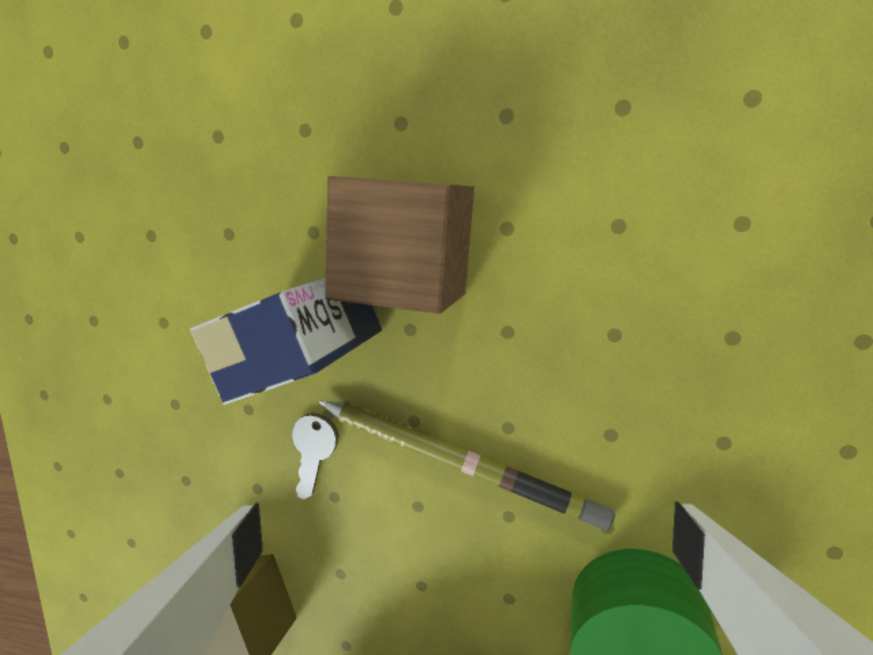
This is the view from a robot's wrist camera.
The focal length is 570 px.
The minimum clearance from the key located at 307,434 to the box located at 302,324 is 2.3 centimeters.
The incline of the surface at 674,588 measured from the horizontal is 90 degrees.
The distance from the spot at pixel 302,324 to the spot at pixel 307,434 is 7.7 centimeters.
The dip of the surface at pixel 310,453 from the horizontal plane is 4 degrees.
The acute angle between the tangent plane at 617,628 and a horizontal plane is 0 degrees.
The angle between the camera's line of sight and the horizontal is 70 degrees.
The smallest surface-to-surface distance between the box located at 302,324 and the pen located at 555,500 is 1.7 centimeters.
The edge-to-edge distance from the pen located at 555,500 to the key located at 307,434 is 0.5 centimeters.
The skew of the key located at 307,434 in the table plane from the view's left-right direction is 84 degrees.
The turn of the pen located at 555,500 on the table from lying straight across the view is 17 degrees.
